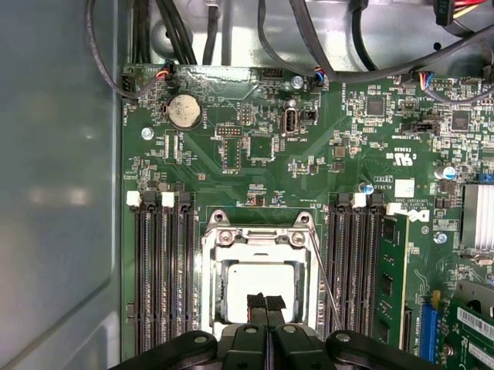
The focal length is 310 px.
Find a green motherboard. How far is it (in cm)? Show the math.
Pixel: (256, 146)
Opposite edges: (122, 211), (462, 221)
Apparent size = sqrt((462 - 122)^2 + (221 - 211)^2) = 340 px
Actual size: about 22.5 cm
Depth = focal length * actual size / apparent size = 310 * 22.5 / 340 = 20.5 cm
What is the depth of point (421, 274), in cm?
20.5
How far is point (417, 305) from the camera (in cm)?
20.6
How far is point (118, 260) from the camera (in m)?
0.196
